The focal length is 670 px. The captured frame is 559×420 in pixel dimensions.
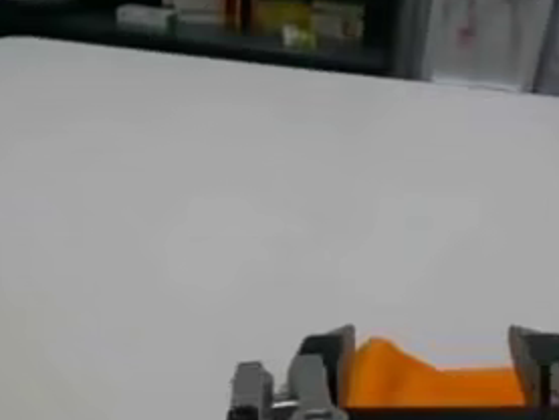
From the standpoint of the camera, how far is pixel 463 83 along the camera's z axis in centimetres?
163.1

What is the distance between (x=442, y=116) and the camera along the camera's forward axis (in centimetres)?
58.9

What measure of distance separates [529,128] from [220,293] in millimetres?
354

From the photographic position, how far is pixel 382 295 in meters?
0.37

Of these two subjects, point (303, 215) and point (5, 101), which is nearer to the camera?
point (303, 215)

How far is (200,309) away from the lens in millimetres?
357

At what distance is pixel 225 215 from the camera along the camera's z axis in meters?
0.43

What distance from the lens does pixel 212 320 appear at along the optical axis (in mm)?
351

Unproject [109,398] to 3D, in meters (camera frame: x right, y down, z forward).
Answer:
(-0.071, 0.081, 0.307)

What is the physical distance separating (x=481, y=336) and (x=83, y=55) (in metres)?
0.48

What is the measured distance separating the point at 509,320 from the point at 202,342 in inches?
6.43

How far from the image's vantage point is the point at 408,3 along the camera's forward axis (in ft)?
5.78

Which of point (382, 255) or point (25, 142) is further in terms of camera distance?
point (25, 142)

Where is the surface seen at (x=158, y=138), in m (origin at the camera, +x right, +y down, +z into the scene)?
(-0.087, -0.054, 0.522)

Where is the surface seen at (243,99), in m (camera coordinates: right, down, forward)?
(-0.029, -0.095, 0.592)

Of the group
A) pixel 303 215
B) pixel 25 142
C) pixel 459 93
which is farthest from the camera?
pixel 459 93

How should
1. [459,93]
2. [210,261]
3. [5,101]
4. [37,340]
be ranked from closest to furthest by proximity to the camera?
[37,340]
[210,261]
[5,101]
[459,93]

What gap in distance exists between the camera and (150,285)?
1.222 feet

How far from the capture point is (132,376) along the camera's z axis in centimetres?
31.8

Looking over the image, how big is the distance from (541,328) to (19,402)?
254 mm

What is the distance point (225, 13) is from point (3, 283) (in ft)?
5.22

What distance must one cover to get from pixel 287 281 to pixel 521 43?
140.0 centimetres

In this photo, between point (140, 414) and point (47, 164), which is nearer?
point (140, 414)
